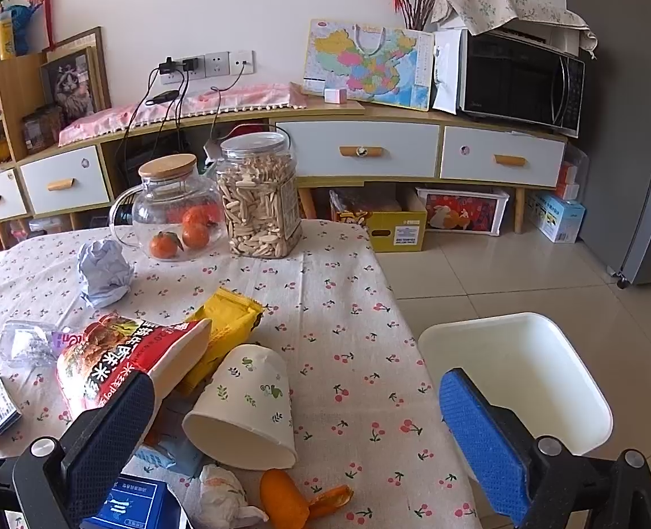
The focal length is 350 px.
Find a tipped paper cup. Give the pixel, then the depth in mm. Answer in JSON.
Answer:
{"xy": [251, 406], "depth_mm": 214}

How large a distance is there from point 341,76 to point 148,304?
38.03 inches

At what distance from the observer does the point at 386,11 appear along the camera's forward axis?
95.9cm

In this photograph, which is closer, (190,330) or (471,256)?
(190,330)

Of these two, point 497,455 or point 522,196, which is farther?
point 522,196

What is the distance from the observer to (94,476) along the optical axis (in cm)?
6.0

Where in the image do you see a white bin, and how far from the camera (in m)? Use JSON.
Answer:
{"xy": [521, 372], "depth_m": 0.470}

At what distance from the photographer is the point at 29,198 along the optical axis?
3.033 feet

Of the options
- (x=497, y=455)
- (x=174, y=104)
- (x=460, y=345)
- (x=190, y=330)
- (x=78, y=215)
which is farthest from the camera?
(x=78, y=215)

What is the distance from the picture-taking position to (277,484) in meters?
0.200

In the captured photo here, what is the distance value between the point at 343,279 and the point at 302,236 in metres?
0.112

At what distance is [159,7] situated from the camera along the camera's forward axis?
0.885 metres

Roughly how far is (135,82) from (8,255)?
0.851 metres

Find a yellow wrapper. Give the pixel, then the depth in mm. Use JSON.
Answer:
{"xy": [225, 326], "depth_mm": 310}

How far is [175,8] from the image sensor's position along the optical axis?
35.37 inches

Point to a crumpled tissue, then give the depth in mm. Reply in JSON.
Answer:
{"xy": [225, 492], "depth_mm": 185}

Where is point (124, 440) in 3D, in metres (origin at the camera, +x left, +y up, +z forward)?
(0.056, -0.049, 0.078)

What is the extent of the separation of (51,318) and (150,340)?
0.864ft

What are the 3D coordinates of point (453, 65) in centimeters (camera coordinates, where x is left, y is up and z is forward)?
(-37.1, 56.3, 83.5)

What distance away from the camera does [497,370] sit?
1.584 feet

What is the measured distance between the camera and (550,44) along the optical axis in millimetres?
785
